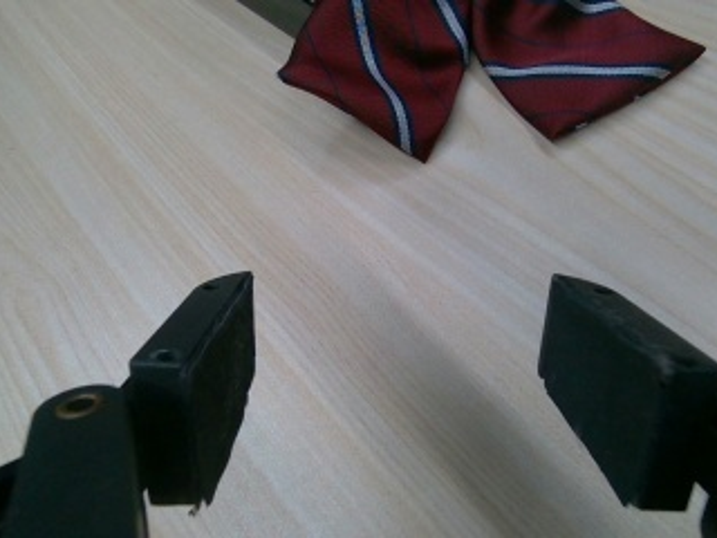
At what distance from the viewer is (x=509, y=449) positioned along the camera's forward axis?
140 mm

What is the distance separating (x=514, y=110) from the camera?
0.597 ft

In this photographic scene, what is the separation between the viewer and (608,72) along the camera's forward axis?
173 millimetres

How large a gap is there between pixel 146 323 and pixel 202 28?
0.475ft

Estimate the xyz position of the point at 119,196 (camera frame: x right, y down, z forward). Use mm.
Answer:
(-99, -30, 200)

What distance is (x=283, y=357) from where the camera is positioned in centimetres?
16.2

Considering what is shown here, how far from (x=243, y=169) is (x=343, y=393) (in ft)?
0.322

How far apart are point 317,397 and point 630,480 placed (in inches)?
3.87

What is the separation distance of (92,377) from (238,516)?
7.3 cm

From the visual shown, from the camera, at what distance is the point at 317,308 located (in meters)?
0.166

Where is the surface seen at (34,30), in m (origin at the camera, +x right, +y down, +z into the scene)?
(-0.171, -0.126, 0.253)

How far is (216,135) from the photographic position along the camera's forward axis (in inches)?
8.00

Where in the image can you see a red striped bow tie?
[489, 57]

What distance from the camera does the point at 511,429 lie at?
14.2cm

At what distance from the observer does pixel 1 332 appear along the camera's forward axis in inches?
7.30

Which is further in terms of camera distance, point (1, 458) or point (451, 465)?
point (1, 458)

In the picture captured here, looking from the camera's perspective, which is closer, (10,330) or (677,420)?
(677,420)
